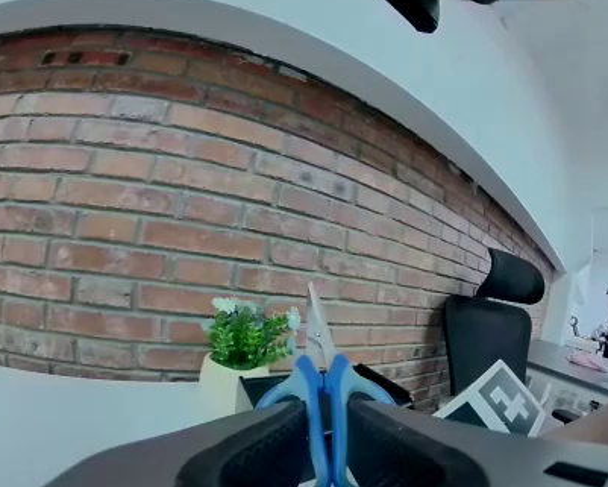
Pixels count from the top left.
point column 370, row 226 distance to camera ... 23.3 inches.
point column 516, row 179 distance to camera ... 27.8 inches.
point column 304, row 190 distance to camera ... 20.5 inches.
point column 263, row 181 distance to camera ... 19.1 inches.
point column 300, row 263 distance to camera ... 20.1 inches.
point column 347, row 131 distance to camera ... 22.6 inches.
